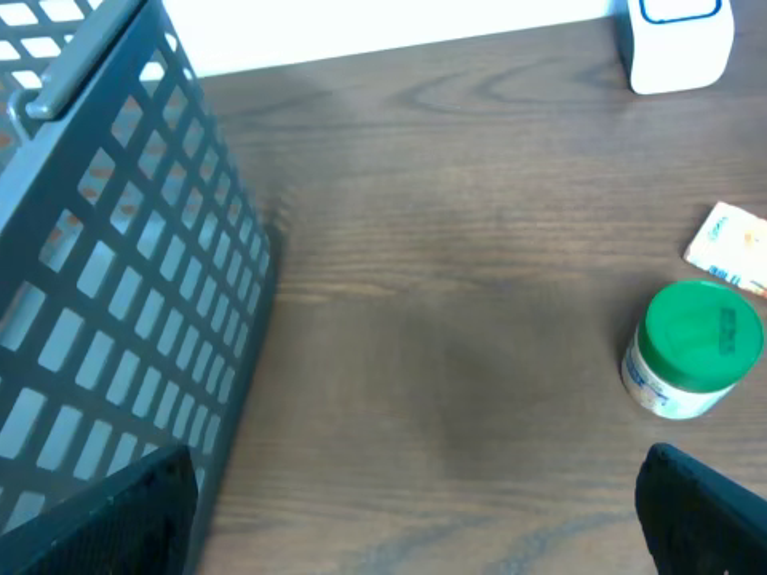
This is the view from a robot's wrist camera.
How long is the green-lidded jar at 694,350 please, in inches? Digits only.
3.8
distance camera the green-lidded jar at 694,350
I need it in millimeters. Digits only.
303
